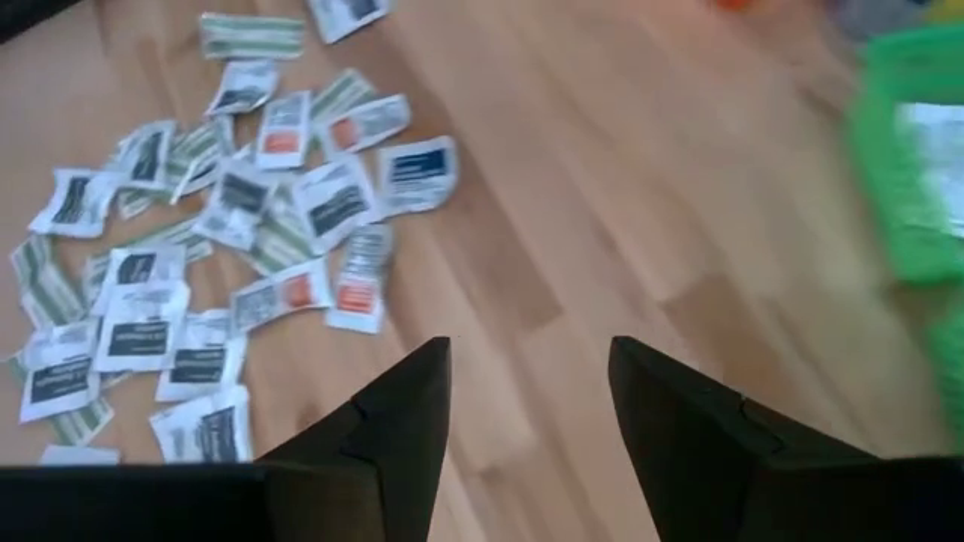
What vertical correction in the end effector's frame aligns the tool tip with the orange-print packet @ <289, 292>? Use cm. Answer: Down 6.0 centimetres.
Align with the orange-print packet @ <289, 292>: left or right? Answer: Left.
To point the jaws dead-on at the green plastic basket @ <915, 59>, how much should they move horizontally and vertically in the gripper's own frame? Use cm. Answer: Right 18.6 centimetres / up 6.8 centimetres.
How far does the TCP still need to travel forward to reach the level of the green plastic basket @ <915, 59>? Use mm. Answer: 147 millimetres.
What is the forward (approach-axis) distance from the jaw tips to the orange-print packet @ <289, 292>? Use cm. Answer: 17.2 centimetres.
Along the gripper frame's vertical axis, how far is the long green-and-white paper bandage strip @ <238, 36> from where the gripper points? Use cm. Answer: Up 9.2 centimetres.
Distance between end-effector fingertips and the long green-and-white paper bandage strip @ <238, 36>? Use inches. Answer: 14.8 inches.
